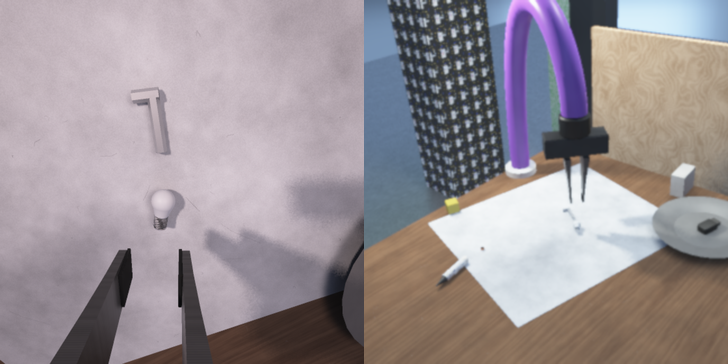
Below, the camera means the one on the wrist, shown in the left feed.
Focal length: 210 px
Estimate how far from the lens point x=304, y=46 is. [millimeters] 140 mm
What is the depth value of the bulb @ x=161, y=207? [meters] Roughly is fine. 0.16 m
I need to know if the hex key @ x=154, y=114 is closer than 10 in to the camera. Yes
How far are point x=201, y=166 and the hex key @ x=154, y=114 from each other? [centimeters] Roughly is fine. 5 cm
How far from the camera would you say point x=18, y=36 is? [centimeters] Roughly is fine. 14 cm
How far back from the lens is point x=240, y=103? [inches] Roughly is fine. 6 in
